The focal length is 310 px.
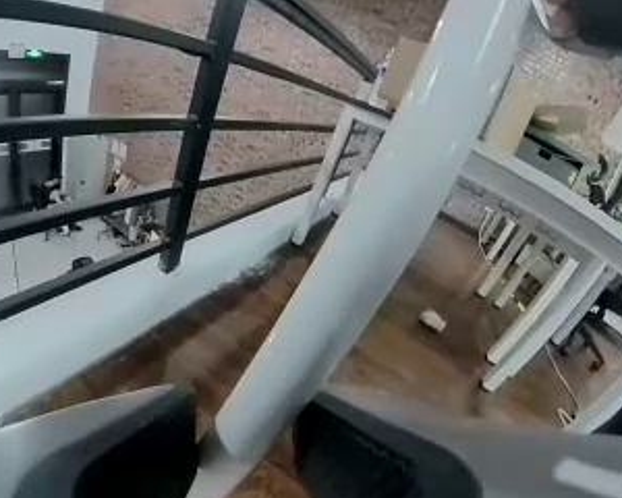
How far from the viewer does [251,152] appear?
407.5cm

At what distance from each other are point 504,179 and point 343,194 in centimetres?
170.5

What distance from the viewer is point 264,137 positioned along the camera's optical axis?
3.951 m

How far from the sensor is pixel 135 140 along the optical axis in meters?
4.672

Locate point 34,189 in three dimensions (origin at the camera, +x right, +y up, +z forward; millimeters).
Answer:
(-4875, 1048, 4145)

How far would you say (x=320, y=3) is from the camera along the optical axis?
309.8 centimetres

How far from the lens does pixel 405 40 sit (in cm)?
58.5

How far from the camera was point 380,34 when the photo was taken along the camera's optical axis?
3.031 m

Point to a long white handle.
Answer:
(403, 129)

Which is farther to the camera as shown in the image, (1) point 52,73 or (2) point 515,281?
(1) point 52,73

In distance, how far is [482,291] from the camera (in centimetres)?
206.0

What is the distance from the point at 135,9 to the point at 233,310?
5681 mm

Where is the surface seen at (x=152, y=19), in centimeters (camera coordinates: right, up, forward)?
(-235.2, 369.5, 382.1)

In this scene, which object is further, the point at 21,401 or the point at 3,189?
the point at 3,189

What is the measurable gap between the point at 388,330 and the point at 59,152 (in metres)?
6.812

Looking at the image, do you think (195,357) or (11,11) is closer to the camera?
(11,11)

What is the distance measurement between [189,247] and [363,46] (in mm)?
3235

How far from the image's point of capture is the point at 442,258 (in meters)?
2.388
